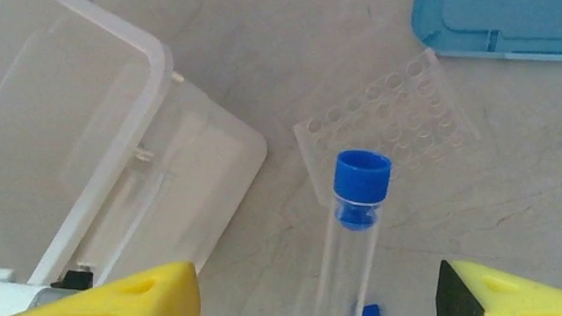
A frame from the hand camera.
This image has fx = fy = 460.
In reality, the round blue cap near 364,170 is 1.5 centimeters wide.
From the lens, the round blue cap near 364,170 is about 12.2 centimeters away.
